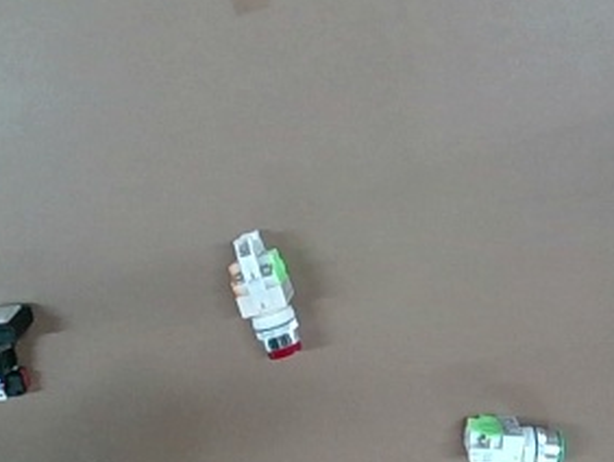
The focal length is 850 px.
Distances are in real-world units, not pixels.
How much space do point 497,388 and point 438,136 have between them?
177 millimetres

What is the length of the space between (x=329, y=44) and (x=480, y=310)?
201 mm

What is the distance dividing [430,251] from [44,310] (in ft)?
0.87

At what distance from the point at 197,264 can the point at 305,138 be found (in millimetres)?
112

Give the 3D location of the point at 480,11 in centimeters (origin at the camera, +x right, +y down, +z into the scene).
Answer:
(11.0, -13.9, 52.9)

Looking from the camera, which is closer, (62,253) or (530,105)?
(530,105)

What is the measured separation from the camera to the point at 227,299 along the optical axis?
57.7cm

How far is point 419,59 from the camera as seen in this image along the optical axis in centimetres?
53.8

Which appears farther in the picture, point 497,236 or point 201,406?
point 201,406

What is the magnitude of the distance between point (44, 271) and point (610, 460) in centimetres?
41.0

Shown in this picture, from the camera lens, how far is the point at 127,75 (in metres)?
0.56

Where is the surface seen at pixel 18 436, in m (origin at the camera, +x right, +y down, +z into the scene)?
(-0.201, 0.145, 0.608)

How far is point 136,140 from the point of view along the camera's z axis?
1.853 ft

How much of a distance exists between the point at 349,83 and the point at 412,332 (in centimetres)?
17.0

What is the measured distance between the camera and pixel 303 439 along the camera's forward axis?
588mm

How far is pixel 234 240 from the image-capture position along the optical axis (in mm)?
570

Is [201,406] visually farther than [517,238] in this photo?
Yes

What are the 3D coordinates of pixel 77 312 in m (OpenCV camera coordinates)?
(-0.155, 0.056, 0.589)

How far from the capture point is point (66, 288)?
23.09 inches

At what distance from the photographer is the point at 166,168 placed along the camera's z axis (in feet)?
1.86

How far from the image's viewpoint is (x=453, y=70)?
53.6 centimetres
